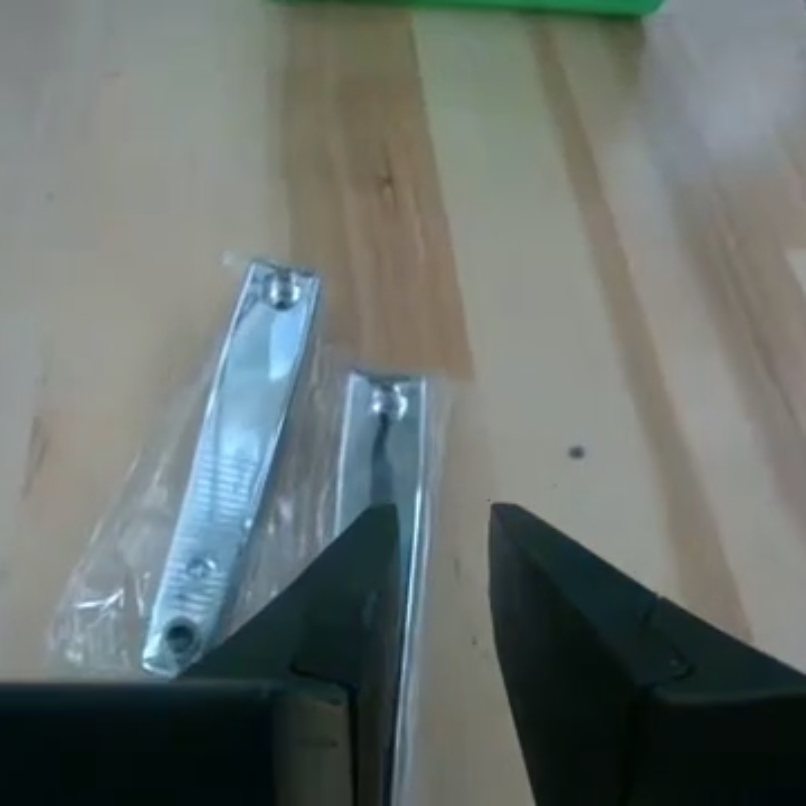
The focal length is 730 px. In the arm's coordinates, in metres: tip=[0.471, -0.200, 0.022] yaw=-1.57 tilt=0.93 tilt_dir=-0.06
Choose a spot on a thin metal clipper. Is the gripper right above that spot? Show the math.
Thin metal clipper: at (280, 294)
Where the gripper would land: (431, 596)
Offset right in the image ~ -0.032 m
Offset up in the image ~ 0.058 m
Image right, in the arm's axes = (cos(yaw), sin(yaw)) = (cos(-1.57), sin(-1.57)) = (0.001, -1.000)
Image up, in the arm's axes = (-sin(yaw), cos(yaw)) = (1.000, 0.001)
Move = offset right * image right + offset up * image up = -0.032 * (0.001, -1.000) + 0.058 * (1.000, 0.001) = (0.058, 0.032) m
Target = tip + move = (0.471, -0.200) + (0.058, 0.032) = (0.529, -0.168) m
Length of the move = sqrt(0.058**2 + 0.032**2) = 0.066 m
Lined up (within 0.02 m)? 0.066 >= 0.02, so no
